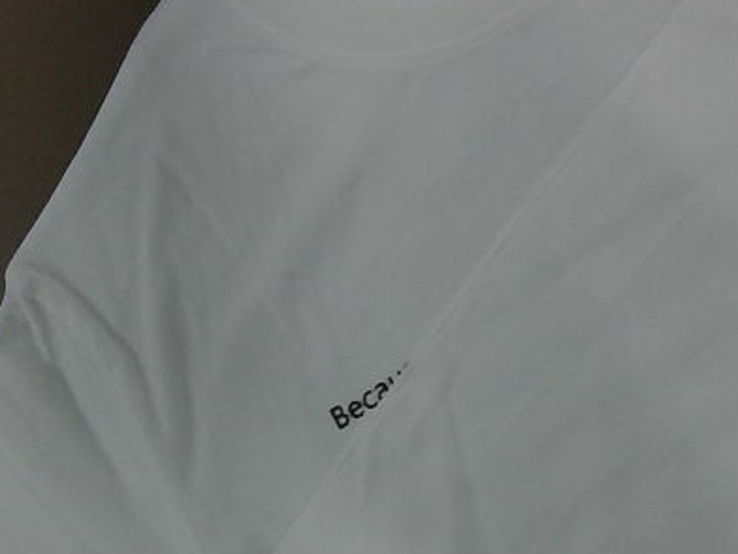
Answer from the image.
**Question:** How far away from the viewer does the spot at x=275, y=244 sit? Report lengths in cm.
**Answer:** Approx. 34.2cm.

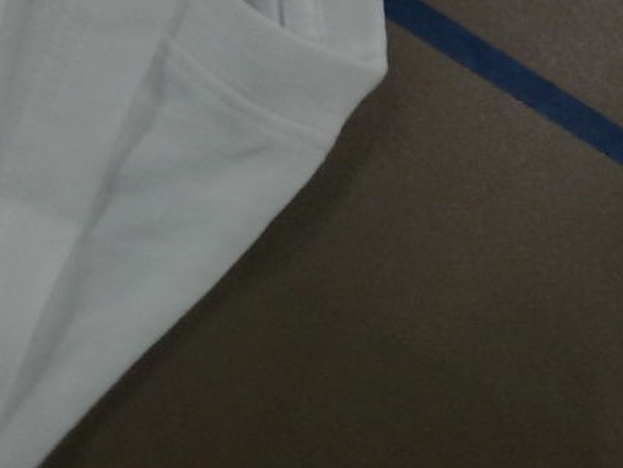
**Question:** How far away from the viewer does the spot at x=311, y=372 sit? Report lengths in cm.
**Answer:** Approx. 17.1cm.

